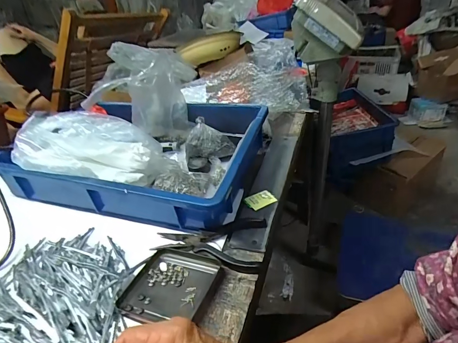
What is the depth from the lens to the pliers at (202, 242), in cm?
43.2
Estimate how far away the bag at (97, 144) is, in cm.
49.9
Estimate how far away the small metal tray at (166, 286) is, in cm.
38.0
